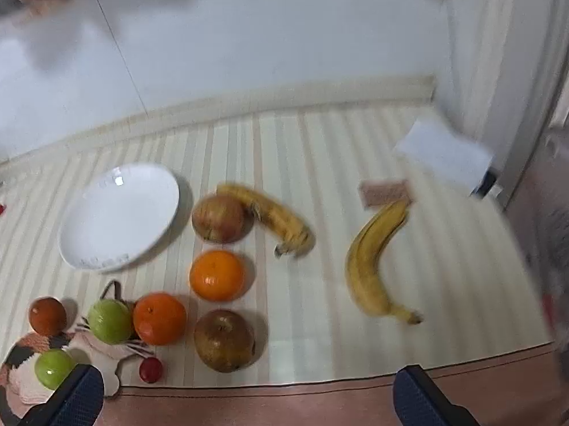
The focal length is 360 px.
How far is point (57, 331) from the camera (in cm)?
42.5
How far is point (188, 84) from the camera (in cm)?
56.4
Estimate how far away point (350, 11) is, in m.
0.436
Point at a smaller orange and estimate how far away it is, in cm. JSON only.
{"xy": [158, 315], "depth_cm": 37.8}
